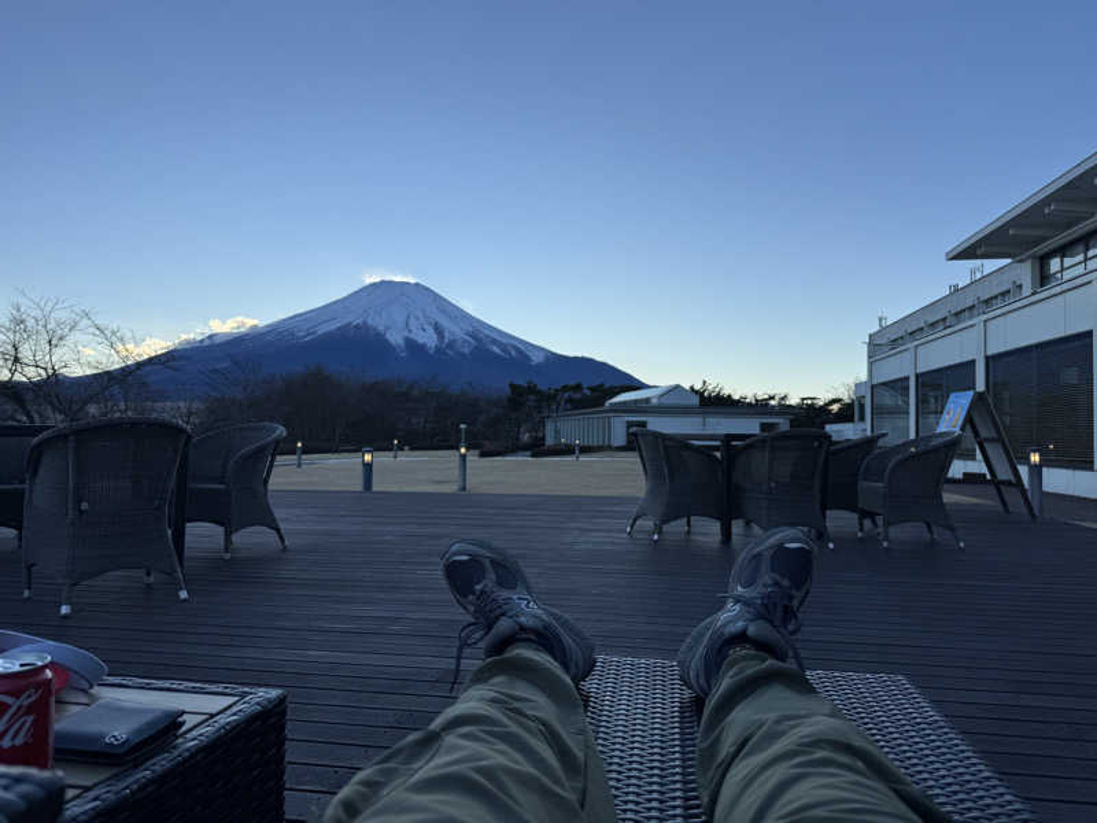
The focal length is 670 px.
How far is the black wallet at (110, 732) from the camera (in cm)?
79.9
